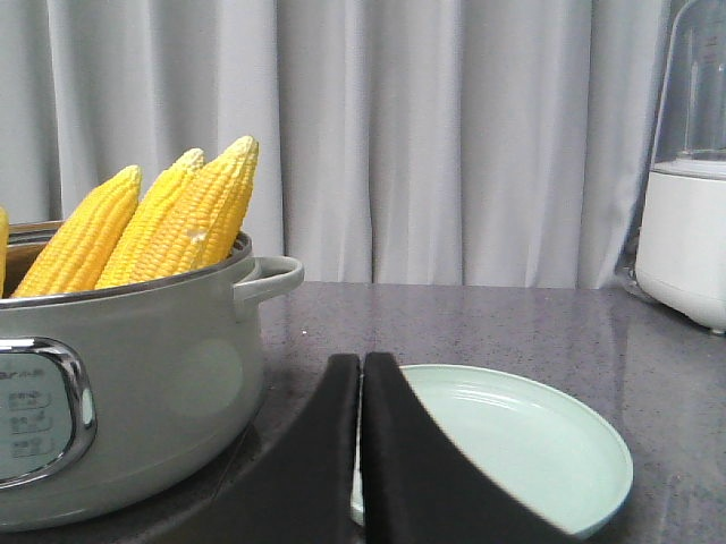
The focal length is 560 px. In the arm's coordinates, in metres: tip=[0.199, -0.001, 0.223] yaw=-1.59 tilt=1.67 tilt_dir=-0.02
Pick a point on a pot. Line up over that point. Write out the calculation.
Pot: at (129, 382)
Where the gripper would land: below the picture
Error right in the picture ≈ -0.114 m
Error up in the picture ≈ 0.157 m
Picture right, in the arm's axes = (cos(yaw), sin(yaw)) = (cos(-1.59), sin(-1.59)) = (-0.019, -1.000)
Picture up, in the arm's axes = (-sin(yaw), cos(yaw)) = (1.000, -0.019)
Move = error right × picture right + error up × picture up = -0.114 × (-0.019, -1.000) + 0.157 × (1.000, -0.019) = (0.159, 0.111) m
New position = tip + move = (0.199, -0.001) + (0.159, 0.111) = (0.358, 0.110) m
Length of the move = √(0.159² + 0.111²) = 0.194 m
Lined up to begin with (within 0.02 m)? 0.194 ≥ 0.02, so no
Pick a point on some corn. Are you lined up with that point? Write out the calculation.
Corn: at (69, 265)
Where the gripper would land: below the picture
Error right in the picture ≈ -0.202 m
Error up in the picture ≈ 0.283 m
Picture right, in the arm's axes = (cos(yaw), sin(yaw)) = (cos(-1.59), sin(-1.59)) = (-0.019, -1.000)
Picture up, in the arm's axes = (-sin(yaw), cos(yaw)) = (1.000, -0.019)
Move = error right × picture right + error up × picture up = -0.202 × (-0.019, -1.000) + 0.283 × (1.000, -0.019) = (0.287, 0.197) m
New position = tip + move = (0.199, -0.001) + (0.287, 0.197) = (0.486, 0.196) m
Length of the move = √(0.287² + 0.197²) = 0.348 m
Lined up (within 0.02 m)? 0.348 ≥ 0.02, so no
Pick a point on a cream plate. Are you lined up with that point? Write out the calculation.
Cream plate: at (560, 459)
Where the gripper would land: below the picture
Error right in the picture ≈ 0.136 m
Error up in the picture ≈ 0.204 m
Picture right, in the arm's axes = (cos(yaw), sin(yaw)) = (cos(-1.59), sin(-1.59)) = (-0.019, -1.000)
Picture up, in the arm's axes = (-sin(yaw), cos(yaw)) = (1.000, -0.019)
Move = error right × picture right + error up × picture up = 0.136 × (-0.019, -1.000) + 0.204 × (1.000, -0.019) = (0.201, -0.140) m
New position = tip + move = (0.199, -0.001) + (0.201, -0.140) = (0.400, -0.141) m
Length of the move = √(0.201² + (-0.140)²) = 0.245 m
Lined up (within 0.02 m)? 0.245 ≥ 0.02, so no
